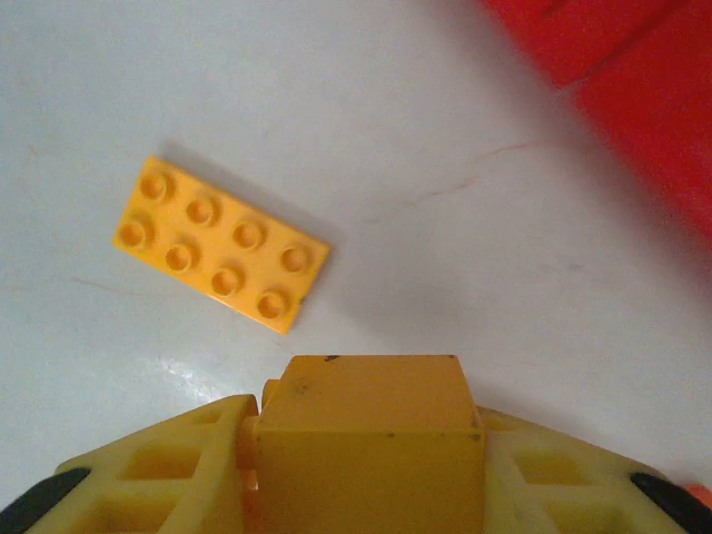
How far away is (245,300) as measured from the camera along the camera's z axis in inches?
5.39

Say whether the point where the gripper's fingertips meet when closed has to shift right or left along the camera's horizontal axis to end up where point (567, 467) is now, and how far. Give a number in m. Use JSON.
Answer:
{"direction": "right", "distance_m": 0.031}

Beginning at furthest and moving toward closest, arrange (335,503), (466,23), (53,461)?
(53,461) → (466,23) → (335,503)

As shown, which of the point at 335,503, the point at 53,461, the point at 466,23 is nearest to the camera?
the point at 335,503

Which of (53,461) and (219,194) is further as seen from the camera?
(53,461)

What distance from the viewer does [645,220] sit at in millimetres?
134

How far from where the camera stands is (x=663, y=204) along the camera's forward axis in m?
0.133

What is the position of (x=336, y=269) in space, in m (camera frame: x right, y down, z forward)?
(-0.006, 0.001, 0.144)

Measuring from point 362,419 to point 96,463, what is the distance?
0.135 ft

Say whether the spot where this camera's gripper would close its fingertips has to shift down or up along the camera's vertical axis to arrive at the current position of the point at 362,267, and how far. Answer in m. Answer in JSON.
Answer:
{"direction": "up", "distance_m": 0.033}

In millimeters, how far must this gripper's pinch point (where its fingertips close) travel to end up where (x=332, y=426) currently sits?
26

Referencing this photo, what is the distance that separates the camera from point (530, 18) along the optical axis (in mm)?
101

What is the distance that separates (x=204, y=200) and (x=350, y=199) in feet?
0.148

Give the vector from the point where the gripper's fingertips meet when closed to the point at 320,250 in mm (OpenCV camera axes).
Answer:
(-11, -39, 41)

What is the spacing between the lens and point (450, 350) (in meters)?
0.144

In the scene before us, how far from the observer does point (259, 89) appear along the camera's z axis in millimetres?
139

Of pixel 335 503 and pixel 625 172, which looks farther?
pixel 625 172

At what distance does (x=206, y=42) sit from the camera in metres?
0.138

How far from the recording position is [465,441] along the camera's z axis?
0.070 meters

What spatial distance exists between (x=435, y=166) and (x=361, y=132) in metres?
0.026

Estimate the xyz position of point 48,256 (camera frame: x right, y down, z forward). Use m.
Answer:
(-0.106, -0.004, 0.151)

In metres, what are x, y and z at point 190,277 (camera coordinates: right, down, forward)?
(-0.051, 0.003, 0.137)

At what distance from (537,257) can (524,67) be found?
58mm

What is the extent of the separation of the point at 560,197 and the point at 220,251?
107 mm

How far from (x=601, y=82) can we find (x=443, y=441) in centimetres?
8.6

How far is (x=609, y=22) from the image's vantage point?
9.1 centimetres
